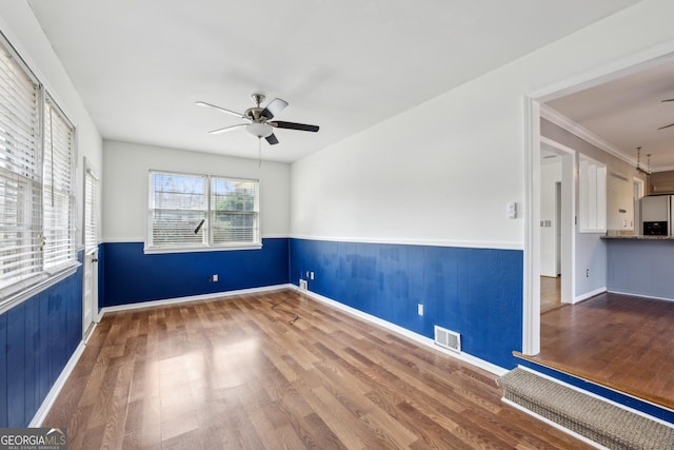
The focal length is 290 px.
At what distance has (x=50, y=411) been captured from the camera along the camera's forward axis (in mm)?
2059

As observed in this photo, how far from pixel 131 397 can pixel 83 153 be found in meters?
2.73

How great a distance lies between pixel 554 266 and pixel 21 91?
798 centimetres

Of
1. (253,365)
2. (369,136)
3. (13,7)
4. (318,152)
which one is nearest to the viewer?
(13,7)

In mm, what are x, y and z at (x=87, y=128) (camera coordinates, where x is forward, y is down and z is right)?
(3537, -1186, -3049)

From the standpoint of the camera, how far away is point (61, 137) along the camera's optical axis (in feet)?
8.46

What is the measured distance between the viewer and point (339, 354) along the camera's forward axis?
3010 millimetres

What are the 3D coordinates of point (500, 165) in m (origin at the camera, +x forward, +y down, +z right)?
(2.62, -0.53, 1.48)

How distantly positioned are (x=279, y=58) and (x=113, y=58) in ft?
4.61

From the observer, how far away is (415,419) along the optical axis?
1985 millimetres

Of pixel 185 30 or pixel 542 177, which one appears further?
pixel 542 177

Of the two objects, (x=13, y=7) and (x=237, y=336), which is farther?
(x=237, y=336)

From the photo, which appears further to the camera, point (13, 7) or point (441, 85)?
point (441, 85)

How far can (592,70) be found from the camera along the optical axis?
2.05 metres

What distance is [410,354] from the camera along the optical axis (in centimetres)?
301

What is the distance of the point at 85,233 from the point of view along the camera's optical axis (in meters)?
3.33

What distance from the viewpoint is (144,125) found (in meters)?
4.01

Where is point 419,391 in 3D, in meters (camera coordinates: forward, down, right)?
(2.32, 1.34, 0.66)

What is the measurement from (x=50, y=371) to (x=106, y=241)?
9.75ft

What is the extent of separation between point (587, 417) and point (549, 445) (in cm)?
32

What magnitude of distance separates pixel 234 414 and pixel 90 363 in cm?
184

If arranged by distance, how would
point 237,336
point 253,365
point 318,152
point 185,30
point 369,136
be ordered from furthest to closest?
point 318,152 > point 369,136 > point 237,336 > point 253,365 > point 185,30

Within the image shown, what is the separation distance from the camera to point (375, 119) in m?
3.84
